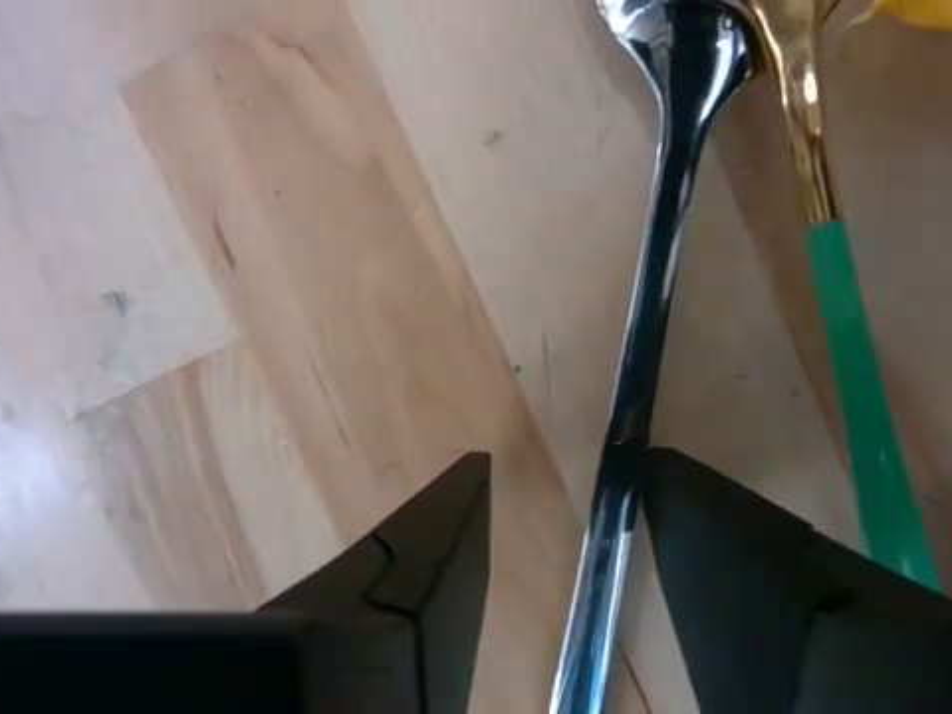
1. If this photo were mirrored side-to-side, on which side of centre would the thin silver metal spoon seen at column 679, row 36 be: left or right?
left
2. Measuring sideways from the green handle seen at column 895, row 536, which edge of the frame, left or right, could a ruler reach only in the longest distance?
left
3. If a gradient fades the image to black at its bottom edge, which of the green handle seen at column 895, row 536 or the thin silver metal spoon seen at column 679, row 36 would be dimmed more?
the green handle
4. A person faces the camera. To push the green handle seen at column 895, row 536 toward the thin silver metal spoon seen at column 679, row 36, which way should they slide it, their left or right?
right
